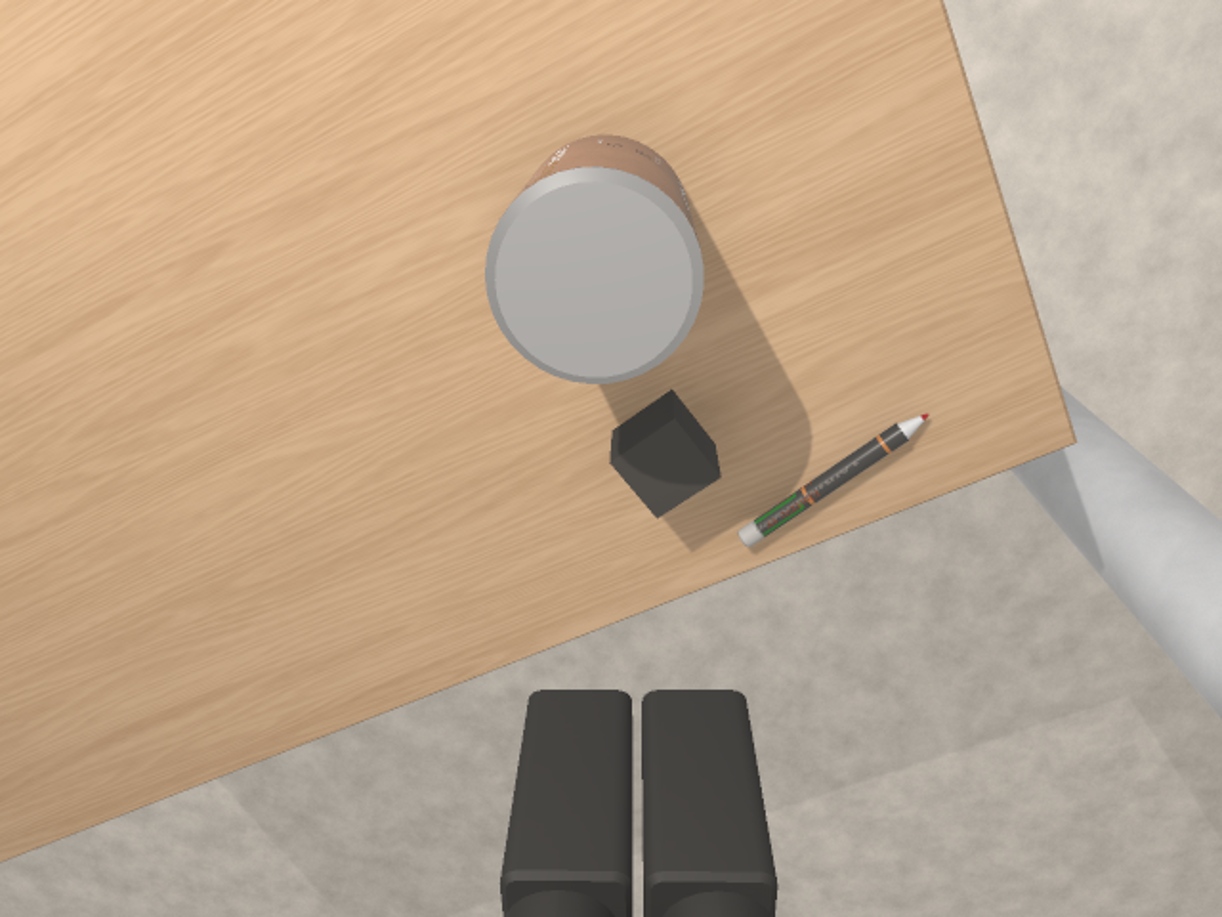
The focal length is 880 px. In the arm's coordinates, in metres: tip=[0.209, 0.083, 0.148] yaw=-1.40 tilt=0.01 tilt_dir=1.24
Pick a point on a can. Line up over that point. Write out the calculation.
Can: pixel (596, 262)
Going straight down, the gripper lands at: (641, 250)
Gap right in the image ≈ -0.015 m
Gap up in the image ≈ -0.004 m
Image right, in the arm's axes = (cos(yaw), sin(yaw)) = (cos(-1.40), sin(-1.40)) = (0.170, -0.985)
Image up, in the arm's axes = (-sin(yaw), cos(yaw)) = (0.985, 0.170)
Move = gap right * image right + gap up * image up = -0.015 * (0.170, -0.985) + (-0.004) * (0.985, 0.170) = (-0.006, 0.014) m
Goal = tip + move = (0.209, 0.083) + (-0.006, 0.014) = (0.203, 0.097) m
Length of the move = sqrt((-0.006)^2 + 0.014^2) = 0.015 m
Lined up already (within 0.02 m)? 0.015 < 0.02, so yes
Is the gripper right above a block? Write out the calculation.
Block: pixel (665, 455)
Going straight down, the gripper lands at: (641, 250)
Gap right in the image ≈ 0.011 m
Gap up in the image ≈ -0.108 m
Image right, in the arm's axes = (cos(yaw), sin(yaw)) = (cos(-1.40), sin(-1.40)) = (0.170, -0.985)
Image up, in the arm's axes = (-sin(yaw), cos(yaw)) = (0.985, 0.170)
Move = gap right * image right + gap up * image up = 0.011 * (0.170, -0.985) + (-0.108) * (0.985, 0.170) = (-0.105, -0.029) m
Goal = tip + move = (0.209, 0.083) + (-0.105, -0.029) = (0.104, 0.054) m
Length of the move = sqrt((-0.105)^2 + (-0.029)^2) = 0.109 m
Lined up (within 0.02 m)? 0.109 >= 0.02, so no
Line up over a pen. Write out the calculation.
Pen: pixel (829, 480)
Going straight down, the gripper lands at: (641, 250)
Gap right in the image ≈ 0.091 m
Gap up in the image ≈ -0.135 m
Image right, in the arm's axes = (cos(yaw), sin(yaw)) = (cos(-1.40), sin(-1.40)) = (0.170, -0.985)
Image up, in the arm's axes = (-sin(yaw), cos(yaw)) = (0.985, 0.170)
Move = gap right * image right + gap up * image up = 0.091 * (0.170, -0.985) + (-0.135) * (0.985, 0.170) = (-0.118, -0.113) m
Goal = tip + move = (0.209, 0.083) + (-0.118, -0.113) = (0.091, -0.030) m
Length of the move = sqrt((-0.118)^2 + (-0.113)^2) = 0.163 m
Lined up already (within 0.02 m)? 0.163 >= 0.02, so no
